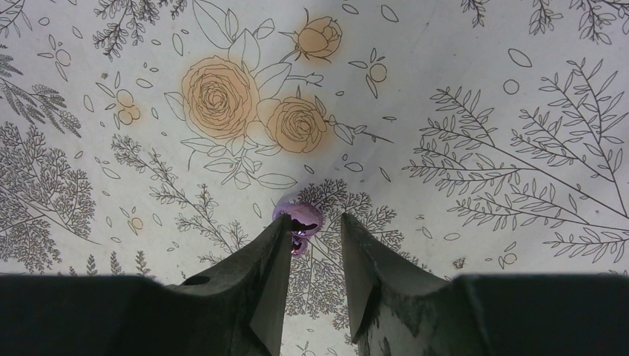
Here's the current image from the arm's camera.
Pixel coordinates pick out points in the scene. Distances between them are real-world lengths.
the spot at pixel (478, 184) distance from the spot at pixel (193, 187) - 14.4 cm
distance camera to the spot at pixel (495, 72) - 13.2 cm
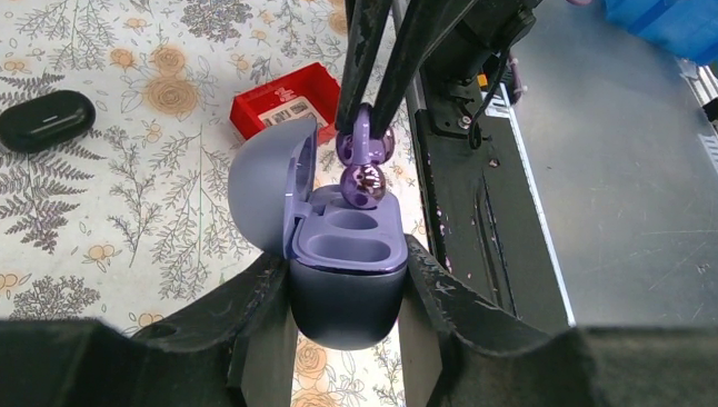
the spot at pixel (464, 131) distance from the spot at pixel (574, 166) - 15.1 cm
distance camera to the spot at pixel (526, 13) - 43.3 cm
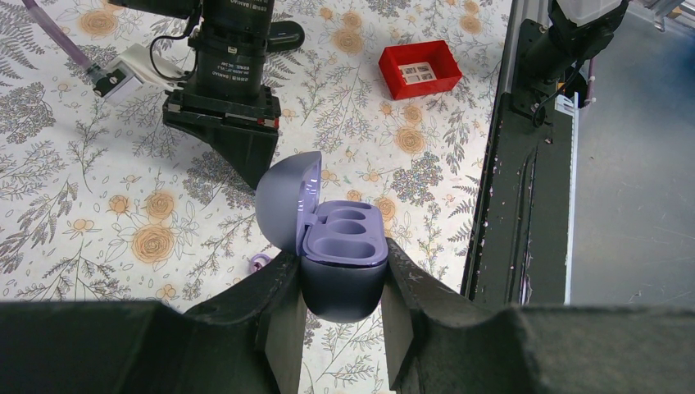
the spot at pixel (648, 277) distance from the spot at pixel (410, 329) - 57.3 cm
distance camera to the spot at pixel (410, 329) - 7.5 cm
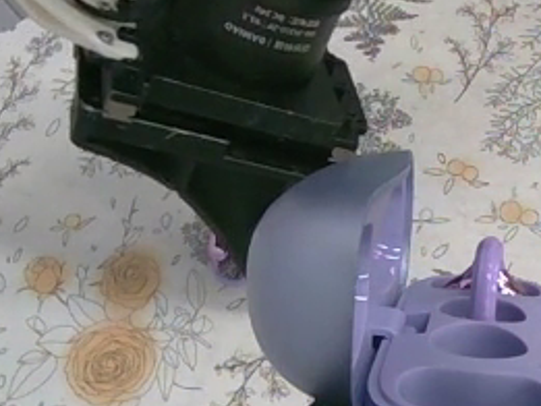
the spot at pixel (253, 394) distance from the spot at pixel (1, 168) - 17.5 cm
distance camera to the spot at pixel (486, 199) - 43.5 cm
